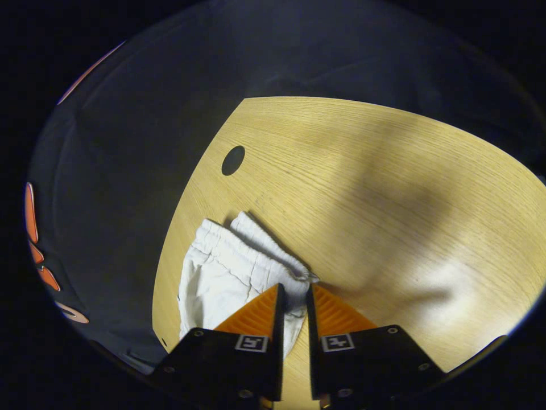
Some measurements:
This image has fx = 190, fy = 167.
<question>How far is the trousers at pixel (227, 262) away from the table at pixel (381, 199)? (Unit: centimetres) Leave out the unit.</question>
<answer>16.3</answer>
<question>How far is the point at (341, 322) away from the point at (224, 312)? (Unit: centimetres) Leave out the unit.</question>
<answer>15.1</answer>
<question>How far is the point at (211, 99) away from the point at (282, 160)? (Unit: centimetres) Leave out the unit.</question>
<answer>27.7</answer>
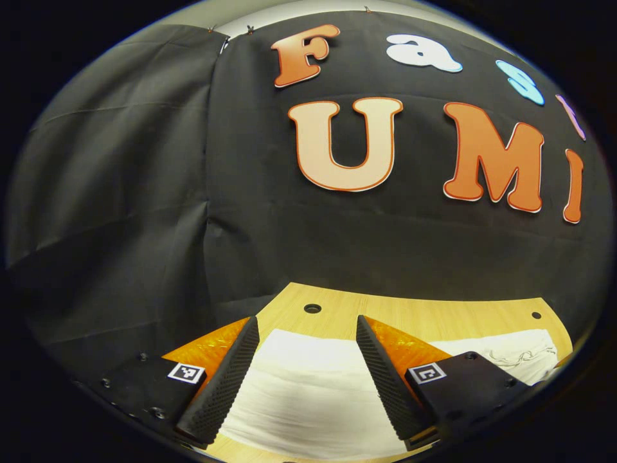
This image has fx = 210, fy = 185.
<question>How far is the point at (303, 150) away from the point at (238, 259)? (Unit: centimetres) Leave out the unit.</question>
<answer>44.7</answer>
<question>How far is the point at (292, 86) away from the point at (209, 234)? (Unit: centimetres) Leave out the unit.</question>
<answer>60.9</answer>
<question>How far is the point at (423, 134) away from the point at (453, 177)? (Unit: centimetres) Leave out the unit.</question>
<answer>15.2</answer>
